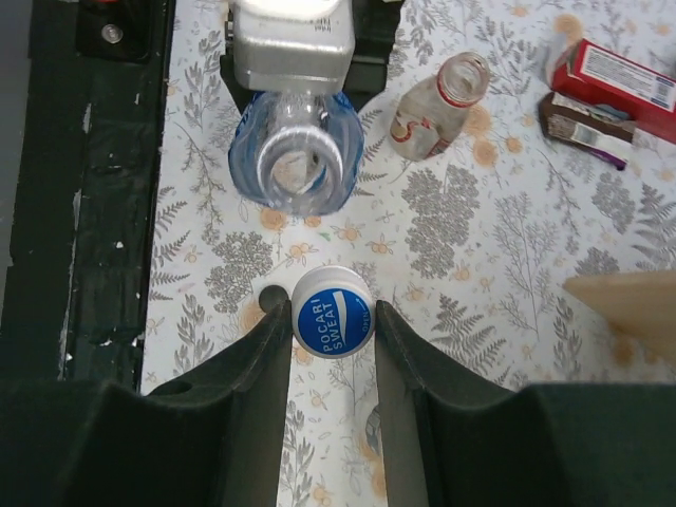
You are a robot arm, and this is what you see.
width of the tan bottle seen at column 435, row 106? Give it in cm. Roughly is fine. 6 centimeters.
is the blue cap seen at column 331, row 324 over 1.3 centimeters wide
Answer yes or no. Yes.
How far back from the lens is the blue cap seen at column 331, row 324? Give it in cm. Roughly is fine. 14 centimeters.
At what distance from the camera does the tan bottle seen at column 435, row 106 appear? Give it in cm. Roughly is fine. 35 centimeters.
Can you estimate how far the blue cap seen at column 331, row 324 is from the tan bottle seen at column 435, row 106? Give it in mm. 275 millimeters.
